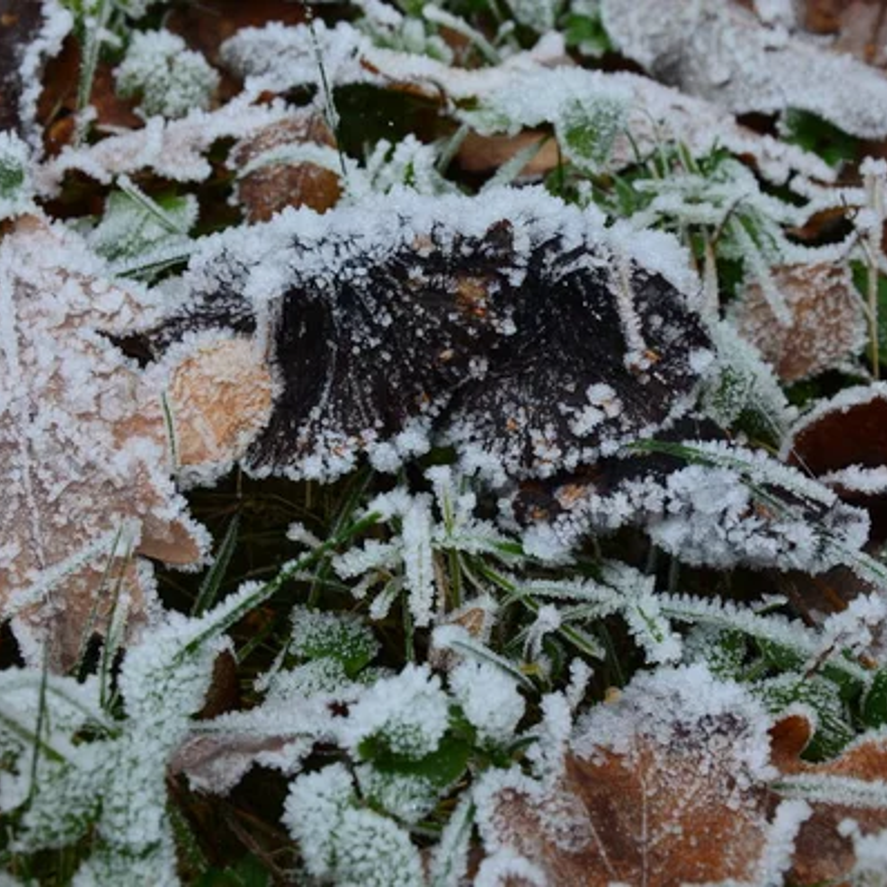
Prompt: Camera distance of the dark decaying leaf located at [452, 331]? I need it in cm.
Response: approx. 29.2 cm

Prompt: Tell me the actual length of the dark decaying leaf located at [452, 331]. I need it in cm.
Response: approx. 9.6 cm

